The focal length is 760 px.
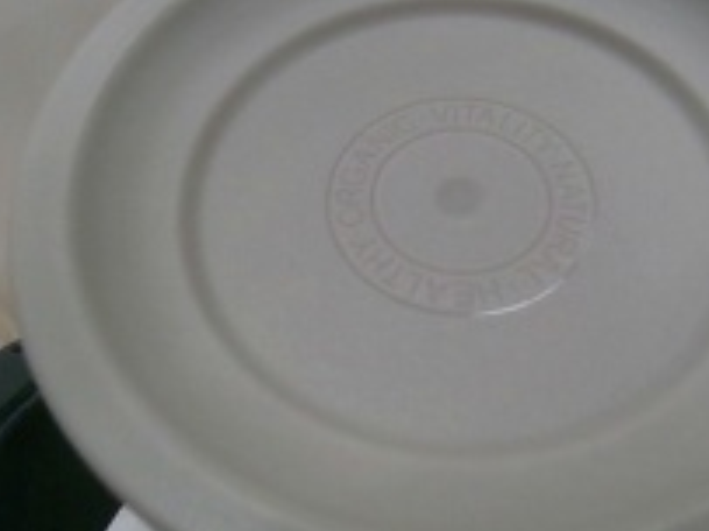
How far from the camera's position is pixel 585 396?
0.058 metres

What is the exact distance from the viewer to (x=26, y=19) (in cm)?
12.1

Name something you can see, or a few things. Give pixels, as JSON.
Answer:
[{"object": "round off-white ceramic bowl", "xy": [459, 235]}]

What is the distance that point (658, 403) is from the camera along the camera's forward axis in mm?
57

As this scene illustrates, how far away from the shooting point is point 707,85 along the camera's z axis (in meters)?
0.072
